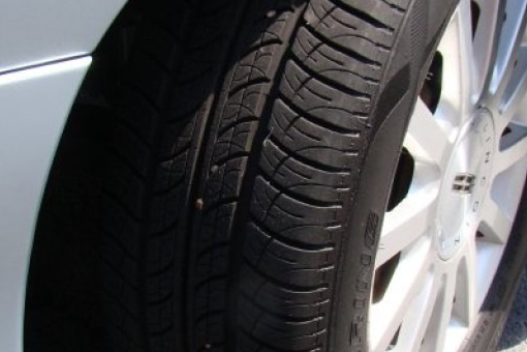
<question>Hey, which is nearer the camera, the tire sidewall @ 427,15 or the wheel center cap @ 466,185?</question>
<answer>tire sidewall</answer>
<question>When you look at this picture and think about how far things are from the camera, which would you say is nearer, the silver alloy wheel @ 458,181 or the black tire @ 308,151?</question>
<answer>black tire</answer>
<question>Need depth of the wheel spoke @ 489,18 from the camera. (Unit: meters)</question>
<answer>1.79</answer>
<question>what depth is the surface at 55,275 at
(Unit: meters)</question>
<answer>2.15</answer>
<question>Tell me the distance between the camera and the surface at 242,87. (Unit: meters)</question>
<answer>1.57</answer>
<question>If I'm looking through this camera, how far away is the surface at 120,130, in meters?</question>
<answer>1.62</answer>
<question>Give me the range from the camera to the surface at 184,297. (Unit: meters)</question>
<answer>1.63</answer>
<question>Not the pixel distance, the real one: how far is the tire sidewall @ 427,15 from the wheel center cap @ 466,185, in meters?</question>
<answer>0.32</answer>
